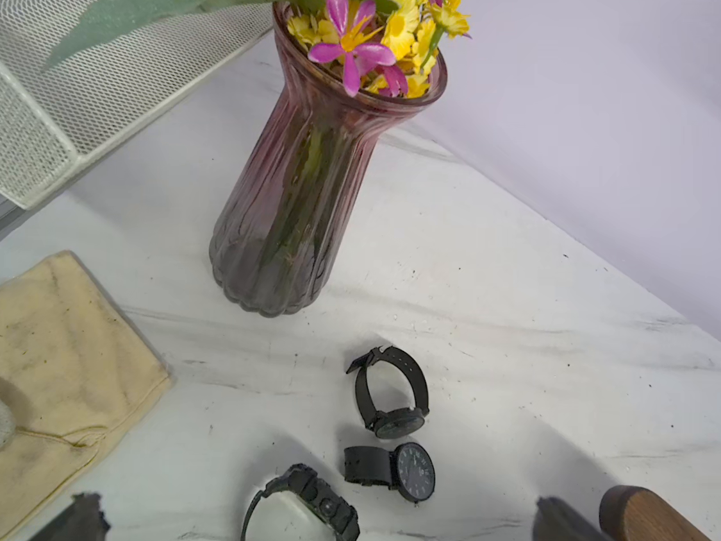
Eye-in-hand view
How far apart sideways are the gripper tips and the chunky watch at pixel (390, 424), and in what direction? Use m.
Probably 0.052 meters to the right.
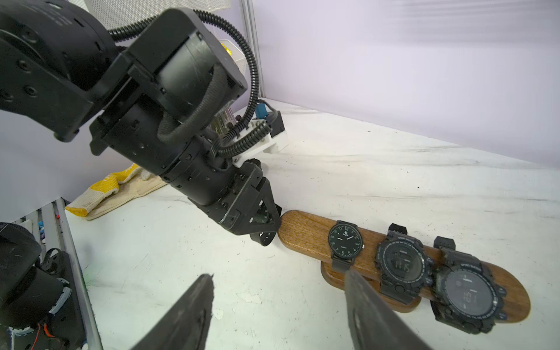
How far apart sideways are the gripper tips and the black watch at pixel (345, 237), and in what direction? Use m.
Probably 0.082 meters to the right.
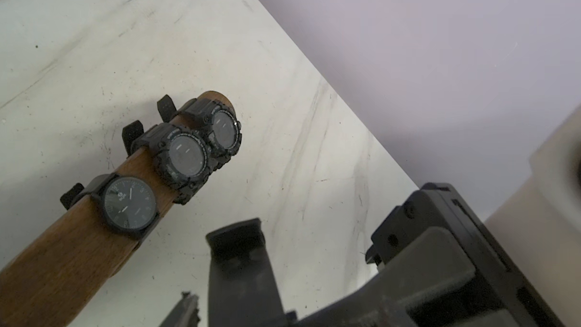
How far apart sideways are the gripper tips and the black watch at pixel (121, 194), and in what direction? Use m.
Probably 0.125 meters to the left.
